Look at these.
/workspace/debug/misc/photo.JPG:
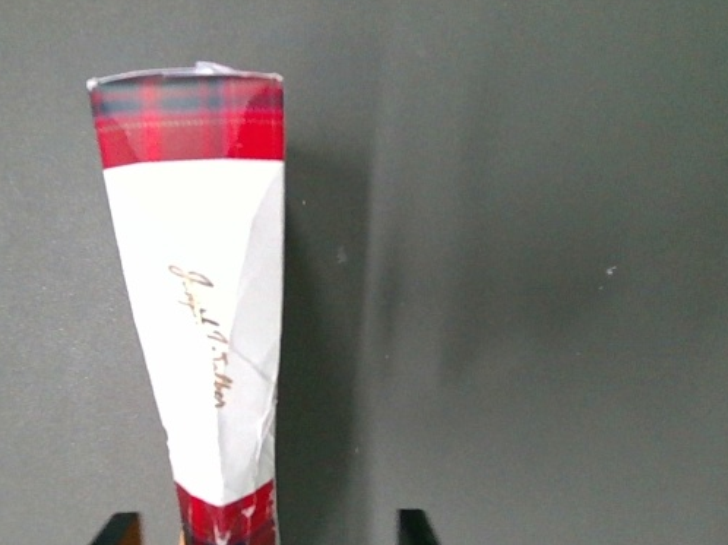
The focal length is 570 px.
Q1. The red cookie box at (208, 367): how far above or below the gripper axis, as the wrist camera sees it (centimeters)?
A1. Up: 5.3 centimetres

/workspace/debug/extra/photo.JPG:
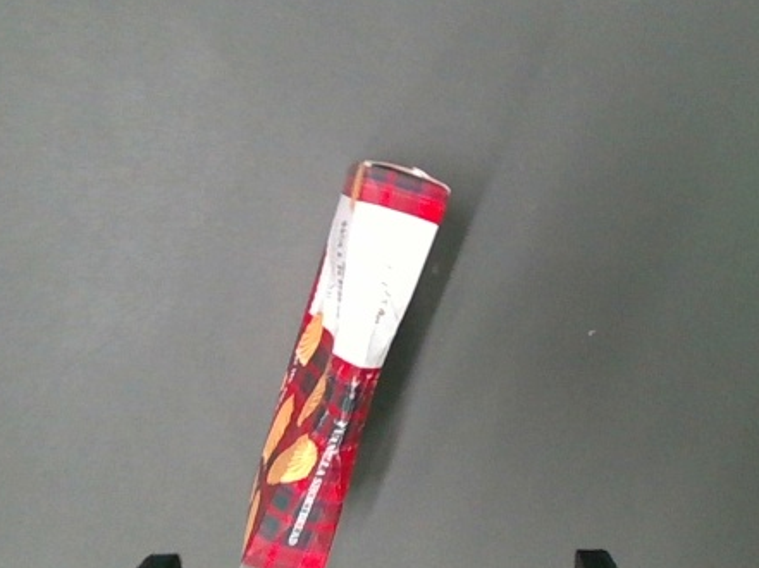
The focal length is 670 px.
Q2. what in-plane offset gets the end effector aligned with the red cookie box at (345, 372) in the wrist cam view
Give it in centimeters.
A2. Left: 2.4 centimetres, then up: 1.3 centimetres

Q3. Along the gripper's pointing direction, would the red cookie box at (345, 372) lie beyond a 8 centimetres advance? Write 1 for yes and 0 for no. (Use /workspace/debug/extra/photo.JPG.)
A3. 1

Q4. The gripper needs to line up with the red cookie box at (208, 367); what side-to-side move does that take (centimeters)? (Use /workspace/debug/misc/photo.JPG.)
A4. Left: 0.9 centimetres

